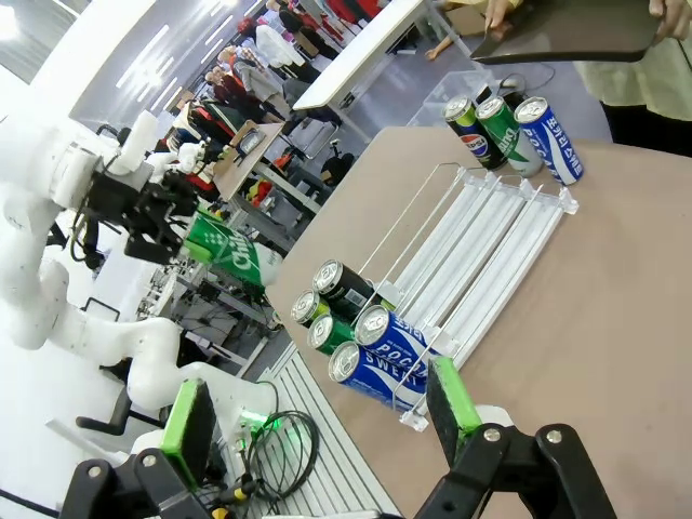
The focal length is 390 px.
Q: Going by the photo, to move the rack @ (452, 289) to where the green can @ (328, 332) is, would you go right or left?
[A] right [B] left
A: B
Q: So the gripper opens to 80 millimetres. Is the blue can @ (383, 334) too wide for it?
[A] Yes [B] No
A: B
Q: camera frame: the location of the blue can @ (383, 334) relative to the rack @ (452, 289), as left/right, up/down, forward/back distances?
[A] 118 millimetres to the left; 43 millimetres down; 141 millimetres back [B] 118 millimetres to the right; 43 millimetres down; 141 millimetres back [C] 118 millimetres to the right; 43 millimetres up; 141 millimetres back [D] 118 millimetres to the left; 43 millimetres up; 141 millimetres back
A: A
